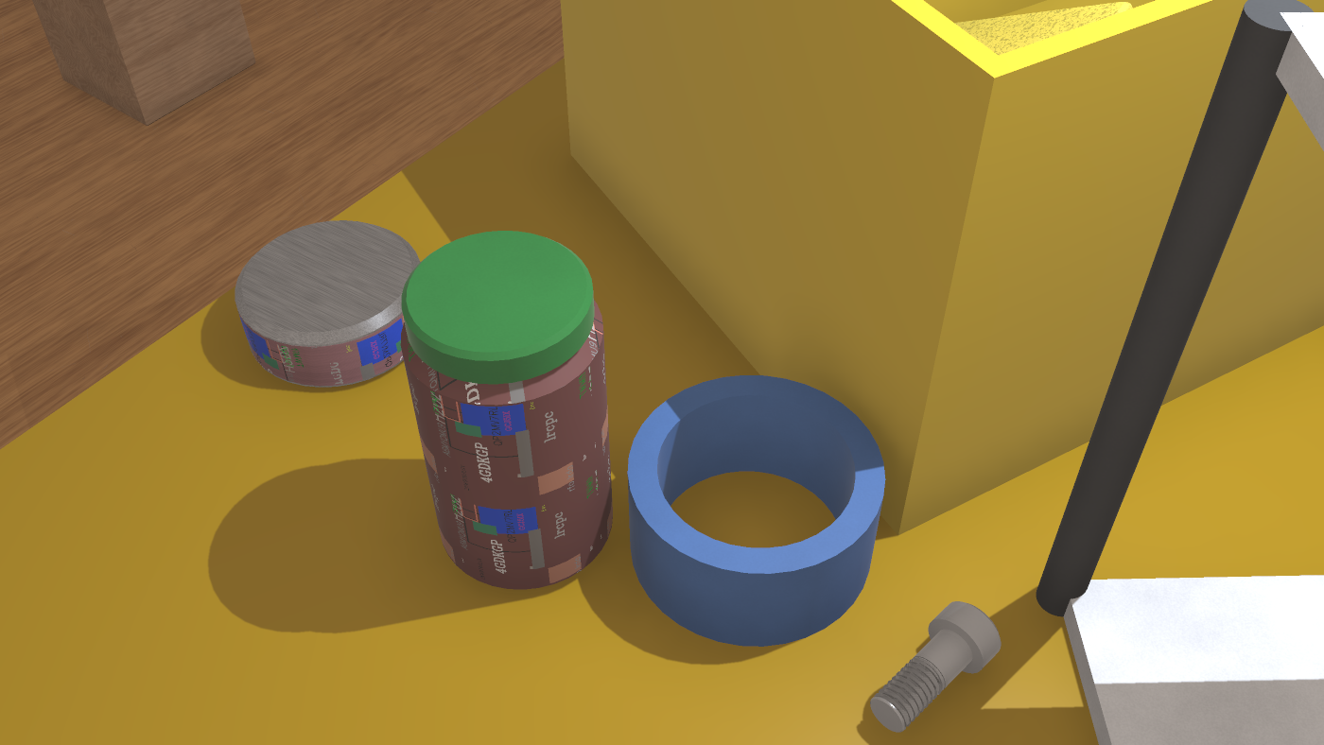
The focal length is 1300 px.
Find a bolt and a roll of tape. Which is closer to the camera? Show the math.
Bolt: at (937, 664), depth ~ 47.0 cm
Roll of tape: at (762, 442), depth ~ 54.5 cm
Compare the depths: 47.0 < 54.5
Closer: bolt
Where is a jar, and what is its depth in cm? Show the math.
Location: (511, 406)
Endpoints: (418, 428), (605, 391)
Size in the image = sqrt((605 - 418)**2 + (428 - 391)**2) = 191 px
True size ~ 6.8 cm
Depth = focal length * true size / size in the image = 1300 * 6.8 / 191 = 46.3 cm
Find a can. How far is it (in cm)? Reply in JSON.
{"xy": [326, 303], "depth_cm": 58.3}
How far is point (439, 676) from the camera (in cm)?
49.0
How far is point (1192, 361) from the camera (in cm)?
57.1
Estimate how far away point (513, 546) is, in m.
0.49
